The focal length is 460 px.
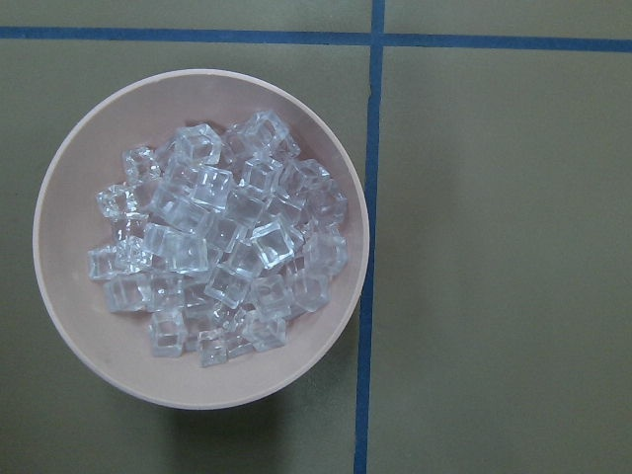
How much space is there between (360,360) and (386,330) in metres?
0.032

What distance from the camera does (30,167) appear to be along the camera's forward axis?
375mm

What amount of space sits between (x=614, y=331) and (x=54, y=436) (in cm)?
45.4

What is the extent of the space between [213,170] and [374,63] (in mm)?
157

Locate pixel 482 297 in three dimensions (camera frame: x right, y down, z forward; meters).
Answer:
(0.130, 0.049, 0.359)

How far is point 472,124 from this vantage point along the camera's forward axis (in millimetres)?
361

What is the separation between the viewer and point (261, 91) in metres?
0.276

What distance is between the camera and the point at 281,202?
315 millimetres

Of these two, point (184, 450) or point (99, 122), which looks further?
point (184, 450)

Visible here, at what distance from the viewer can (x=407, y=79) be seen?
36.3 centimetres

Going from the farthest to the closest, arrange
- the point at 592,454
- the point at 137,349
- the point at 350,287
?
the point at 592,454
the point at 137,349
the point at 350,287

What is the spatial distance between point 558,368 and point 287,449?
0.221 metres

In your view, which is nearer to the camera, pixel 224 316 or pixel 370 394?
pixel 224 316

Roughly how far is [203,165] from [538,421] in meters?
0.319

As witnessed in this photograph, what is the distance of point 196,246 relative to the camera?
312mm

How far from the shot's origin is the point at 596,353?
355 mm

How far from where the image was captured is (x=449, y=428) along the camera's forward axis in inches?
14.08

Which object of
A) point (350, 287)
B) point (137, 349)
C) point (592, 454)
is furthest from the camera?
point (592, 454)

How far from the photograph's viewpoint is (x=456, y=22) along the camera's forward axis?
0.363 m

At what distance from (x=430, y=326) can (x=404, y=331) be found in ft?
0.067

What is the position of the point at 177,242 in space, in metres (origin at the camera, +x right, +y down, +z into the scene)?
(-0.095, 0.005, 0.311)

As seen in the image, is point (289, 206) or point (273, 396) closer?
point (289, 206)

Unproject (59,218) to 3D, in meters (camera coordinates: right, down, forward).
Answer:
(-0.162, -0.011, 0.288)
